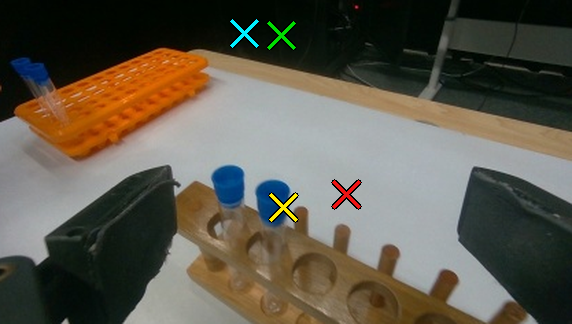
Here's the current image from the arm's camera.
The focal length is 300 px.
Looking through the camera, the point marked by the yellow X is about 139 mm away.
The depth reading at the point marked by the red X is 302 mm.
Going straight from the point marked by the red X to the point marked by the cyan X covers 1500 mm.
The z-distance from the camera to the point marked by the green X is 1546 mm.
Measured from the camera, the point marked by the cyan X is 1588 mm away.
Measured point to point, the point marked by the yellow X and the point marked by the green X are 1564 mm apart.
